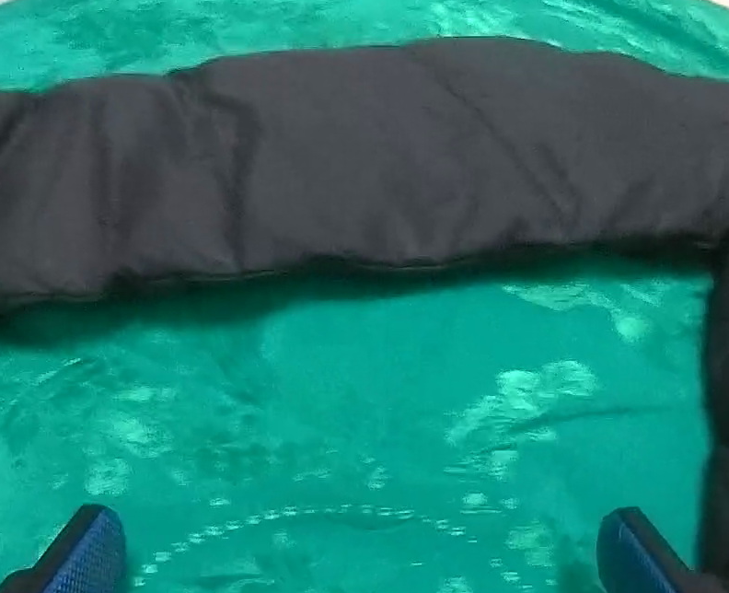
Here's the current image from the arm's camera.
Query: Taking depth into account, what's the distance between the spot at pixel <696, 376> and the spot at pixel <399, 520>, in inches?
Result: 5.0 inches
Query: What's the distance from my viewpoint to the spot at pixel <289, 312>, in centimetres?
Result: 20.0 centimetres
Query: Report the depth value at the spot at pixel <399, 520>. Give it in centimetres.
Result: 15.1 centimetres
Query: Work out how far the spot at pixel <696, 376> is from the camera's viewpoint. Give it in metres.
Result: 0.190 metres
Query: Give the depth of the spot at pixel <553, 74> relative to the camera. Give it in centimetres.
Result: 25.9 centimetres
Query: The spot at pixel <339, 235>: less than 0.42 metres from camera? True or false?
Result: true
